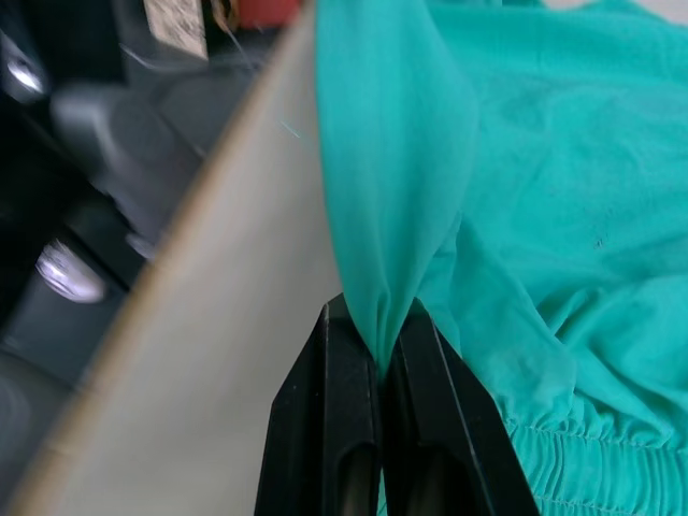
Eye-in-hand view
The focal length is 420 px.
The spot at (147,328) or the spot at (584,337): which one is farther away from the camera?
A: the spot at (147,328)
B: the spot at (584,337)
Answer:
A
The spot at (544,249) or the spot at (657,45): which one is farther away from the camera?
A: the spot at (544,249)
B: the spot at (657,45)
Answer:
B
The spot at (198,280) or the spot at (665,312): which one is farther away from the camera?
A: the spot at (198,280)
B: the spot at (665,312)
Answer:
A
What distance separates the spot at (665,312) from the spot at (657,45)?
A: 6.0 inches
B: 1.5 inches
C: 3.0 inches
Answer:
A
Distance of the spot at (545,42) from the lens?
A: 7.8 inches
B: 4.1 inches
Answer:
A
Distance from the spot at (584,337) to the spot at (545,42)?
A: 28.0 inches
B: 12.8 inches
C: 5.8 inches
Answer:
C
